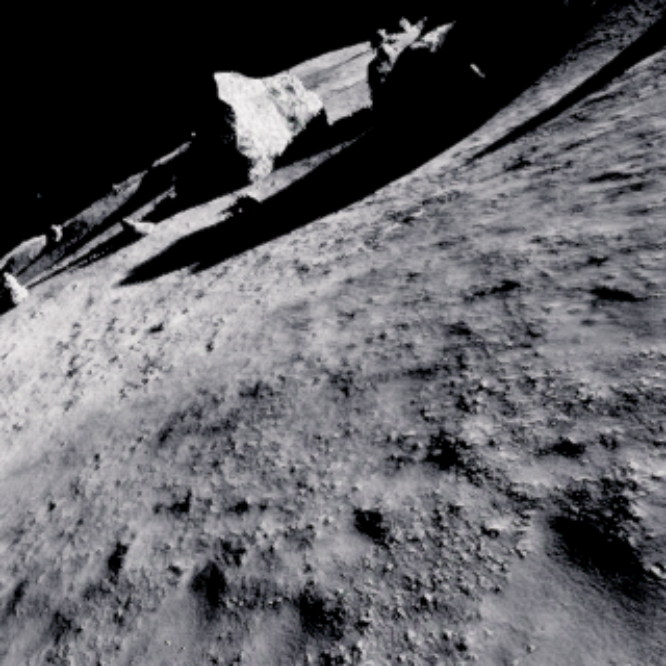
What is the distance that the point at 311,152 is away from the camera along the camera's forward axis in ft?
162

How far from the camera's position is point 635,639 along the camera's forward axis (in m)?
4.15

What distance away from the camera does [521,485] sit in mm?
6007

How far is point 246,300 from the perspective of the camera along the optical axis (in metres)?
20.5

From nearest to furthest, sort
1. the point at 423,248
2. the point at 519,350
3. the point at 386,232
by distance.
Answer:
the point at 519,350 → the point at 423,248 → the point at 386,232

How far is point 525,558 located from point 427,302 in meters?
6.91

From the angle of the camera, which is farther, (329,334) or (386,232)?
(386,232)

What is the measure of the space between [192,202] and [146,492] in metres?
39.6

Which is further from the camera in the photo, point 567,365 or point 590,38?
point 590,38

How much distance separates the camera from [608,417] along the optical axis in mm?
6269

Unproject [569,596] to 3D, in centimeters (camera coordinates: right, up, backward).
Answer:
(167, -188, -468)

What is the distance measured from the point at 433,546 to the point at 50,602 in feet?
18.8

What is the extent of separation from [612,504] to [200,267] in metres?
28.6

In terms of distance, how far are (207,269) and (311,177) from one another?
15684 millimetres

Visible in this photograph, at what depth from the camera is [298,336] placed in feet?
45.7

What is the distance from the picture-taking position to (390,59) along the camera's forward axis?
51159 mm

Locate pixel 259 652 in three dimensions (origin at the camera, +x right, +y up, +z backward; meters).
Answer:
(-0.68, -2.91, -5.78)

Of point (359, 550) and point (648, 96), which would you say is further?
point (648, 96)

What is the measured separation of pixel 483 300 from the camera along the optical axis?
10.4 m

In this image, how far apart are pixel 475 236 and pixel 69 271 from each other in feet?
112

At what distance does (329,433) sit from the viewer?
9.00m

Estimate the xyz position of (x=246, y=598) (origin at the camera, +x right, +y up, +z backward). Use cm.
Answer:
(-90, -274, -658)

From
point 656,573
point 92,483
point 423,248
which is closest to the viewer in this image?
point 656,573
